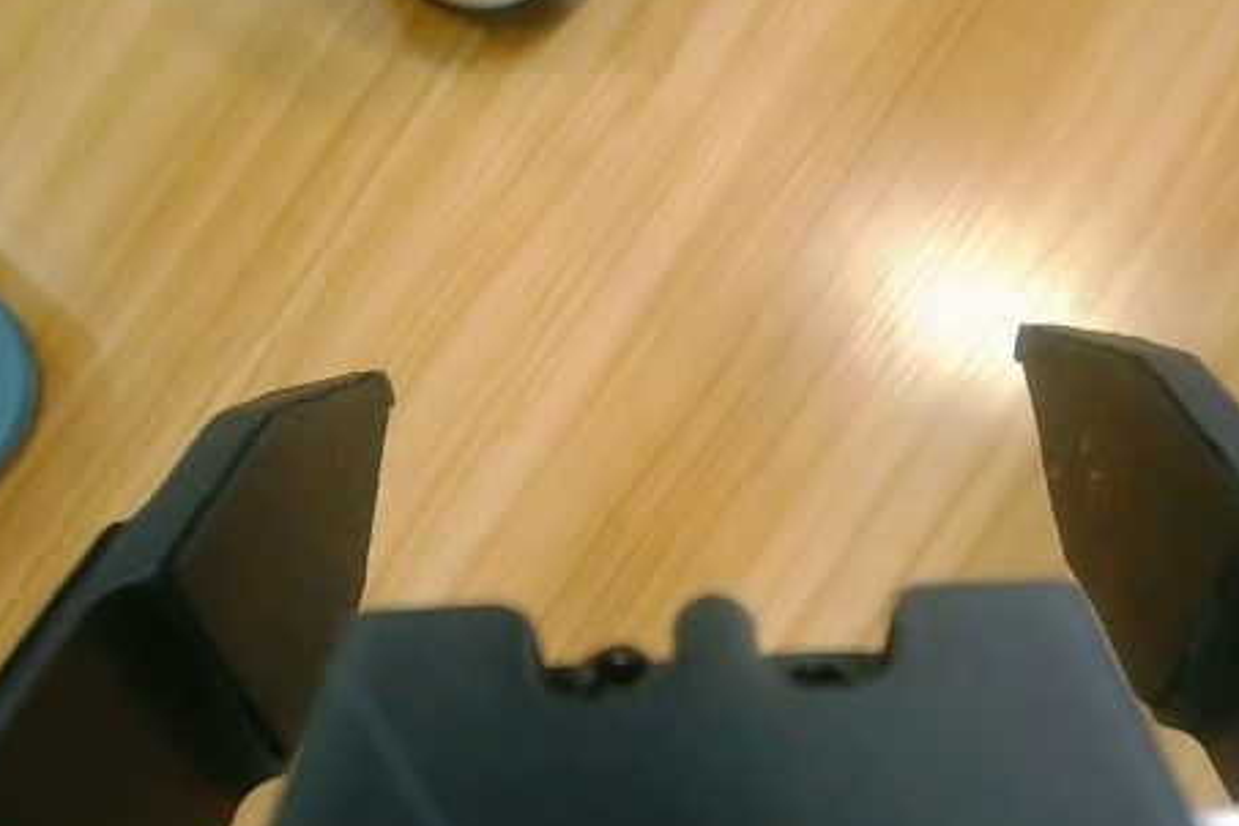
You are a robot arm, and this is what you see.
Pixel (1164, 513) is 0.171 m above the table.
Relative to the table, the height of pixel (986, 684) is 0.205 m.
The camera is 0.256 m above the table.
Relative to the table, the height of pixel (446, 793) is 0.208 m.
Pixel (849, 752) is 0.208 m above the table.
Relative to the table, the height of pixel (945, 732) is 0.207 m.
